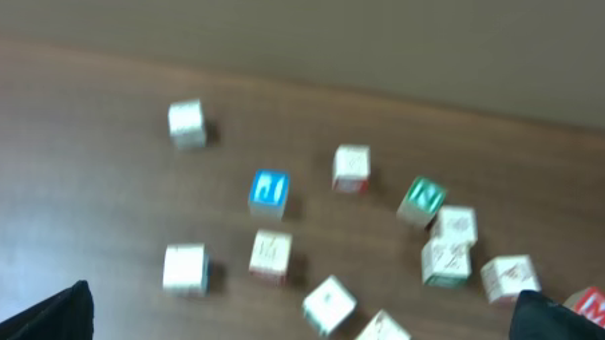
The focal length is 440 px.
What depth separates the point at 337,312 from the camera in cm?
33.5

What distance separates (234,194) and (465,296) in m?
0.223

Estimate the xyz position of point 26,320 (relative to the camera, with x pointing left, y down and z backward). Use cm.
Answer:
(4.8, 2.6, -7.6)

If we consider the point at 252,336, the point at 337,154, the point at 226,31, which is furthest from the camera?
the point at 226,31

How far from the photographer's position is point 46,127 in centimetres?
44.1

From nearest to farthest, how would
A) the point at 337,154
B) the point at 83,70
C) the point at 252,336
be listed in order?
the point at 252,336
the point at 337,154
the point at 83,70

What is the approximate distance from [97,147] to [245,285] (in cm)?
20.7

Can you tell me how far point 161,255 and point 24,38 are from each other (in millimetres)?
332

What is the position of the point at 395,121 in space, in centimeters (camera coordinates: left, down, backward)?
(-10.0, -5.3, -46.7)

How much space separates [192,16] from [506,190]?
1.188 ft

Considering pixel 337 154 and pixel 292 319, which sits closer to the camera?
pixel 292 319

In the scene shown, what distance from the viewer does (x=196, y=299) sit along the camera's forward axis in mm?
363

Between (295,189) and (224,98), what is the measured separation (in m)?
0.134

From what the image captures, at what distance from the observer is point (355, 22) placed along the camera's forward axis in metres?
0.408

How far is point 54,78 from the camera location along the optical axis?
47.4 centimetres

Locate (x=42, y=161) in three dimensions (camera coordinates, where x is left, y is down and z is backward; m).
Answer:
(0.254, -0.009, -0.421)

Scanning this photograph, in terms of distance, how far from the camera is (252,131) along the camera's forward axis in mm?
450

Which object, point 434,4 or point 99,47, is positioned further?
point 99,47

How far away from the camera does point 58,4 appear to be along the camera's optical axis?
455mm

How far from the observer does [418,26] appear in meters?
0.400

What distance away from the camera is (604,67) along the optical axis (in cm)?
40.2

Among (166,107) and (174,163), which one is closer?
(174,163)

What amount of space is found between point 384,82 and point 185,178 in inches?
9.21
